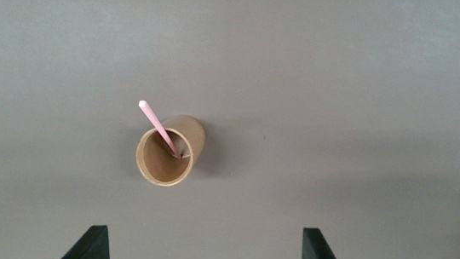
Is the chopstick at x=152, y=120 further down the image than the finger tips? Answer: no
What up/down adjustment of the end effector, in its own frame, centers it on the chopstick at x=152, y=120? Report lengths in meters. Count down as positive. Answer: -0.024
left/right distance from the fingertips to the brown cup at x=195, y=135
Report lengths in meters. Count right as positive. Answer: -0.040
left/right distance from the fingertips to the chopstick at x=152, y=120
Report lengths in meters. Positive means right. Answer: -0.083
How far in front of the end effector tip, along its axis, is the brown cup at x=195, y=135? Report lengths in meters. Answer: 0.350
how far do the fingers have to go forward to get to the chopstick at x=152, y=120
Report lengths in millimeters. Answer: 253
